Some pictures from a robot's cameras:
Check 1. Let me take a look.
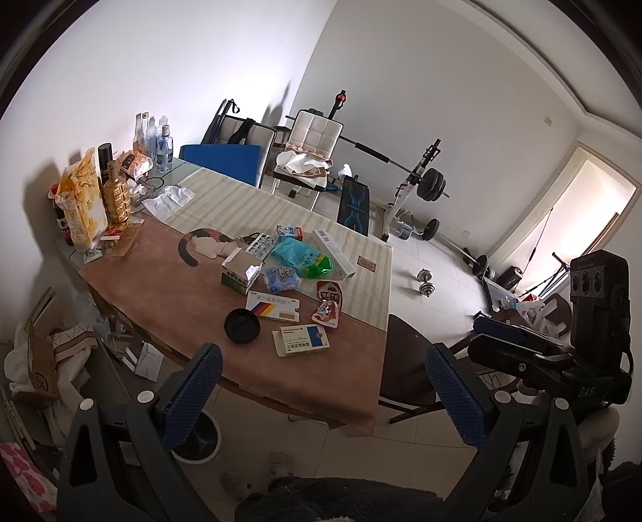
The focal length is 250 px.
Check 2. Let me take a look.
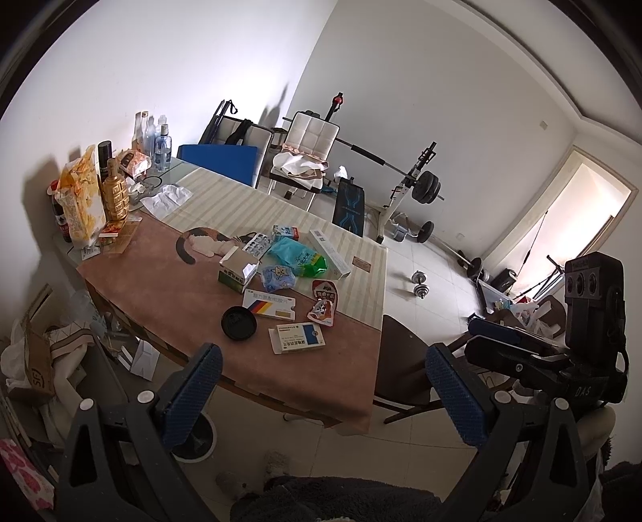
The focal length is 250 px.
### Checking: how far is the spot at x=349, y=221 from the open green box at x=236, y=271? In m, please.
1.6 meters

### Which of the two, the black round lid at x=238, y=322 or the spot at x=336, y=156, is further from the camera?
the spot at x=336, y=156

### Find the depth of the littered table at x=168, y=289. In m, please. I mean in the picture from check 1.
0.6 meters

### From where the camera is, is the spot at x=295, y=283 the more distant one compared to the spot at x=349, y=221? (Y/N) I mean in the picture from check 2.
N

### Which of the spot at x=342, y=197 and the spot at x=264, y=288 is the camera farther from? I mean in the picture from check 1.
the spot at x=342, y=197

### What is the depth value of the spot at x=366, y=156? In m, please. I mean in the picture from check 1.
2.3 meters

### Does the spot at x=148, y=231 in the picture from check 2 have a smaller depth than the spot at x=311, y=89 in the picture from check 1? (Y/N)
Y

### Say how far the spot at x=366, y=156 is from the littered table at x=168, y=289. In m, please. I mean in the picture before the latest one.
2.3 meters

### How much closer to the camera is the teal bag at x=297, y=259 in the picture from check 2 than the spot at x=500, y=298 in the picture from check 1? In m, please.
1.7 meters

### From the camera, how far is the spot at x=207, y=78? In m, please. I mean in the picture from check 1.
0.8 meters

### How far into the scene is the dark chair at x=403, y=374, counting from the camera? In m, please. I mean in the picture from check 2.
1.0 meters

